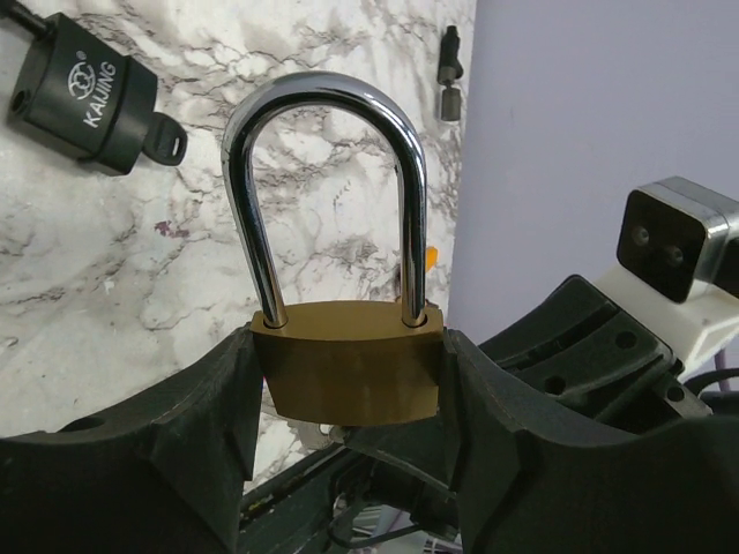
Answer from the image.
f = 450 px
which nearer the spot at pixel (626, 231) or the spot at pixel (149, 167): The spot at pixel (626, 231).
z offset the spot at pixel (498, 102) from the spot at pixel (105, 533): 720 mm.
sensor-to-spot at pixel (704, 246) distance: 171 mm.
distance camera to the spot at pixel (126, 428): 70 mm.
spatial distance the spot at pixel (149, 167) to the spot at pixel (105, 533): 241 mm.
